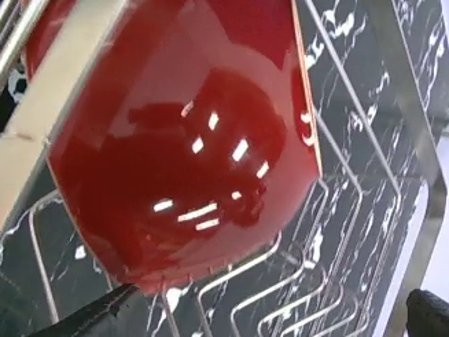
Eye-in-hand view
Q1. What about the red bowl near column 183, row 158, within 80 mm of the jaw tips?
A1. Yes.

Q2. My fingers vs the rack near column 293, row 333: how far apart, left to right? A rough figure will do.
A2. Right: 8 mm.

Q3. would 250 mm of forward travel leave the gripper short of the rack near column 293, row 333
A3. No.

